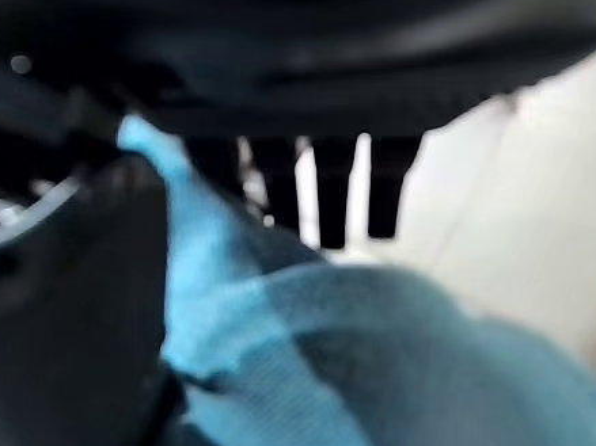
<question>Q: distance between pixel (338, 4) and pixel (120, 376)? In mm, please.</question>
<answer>66 mm</answer>
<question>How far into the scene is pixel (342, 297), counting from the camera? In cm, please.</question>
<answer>8.8 cm</answer>
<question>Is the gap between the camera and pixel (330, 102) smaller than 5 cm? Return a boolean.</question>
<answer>false</answer>
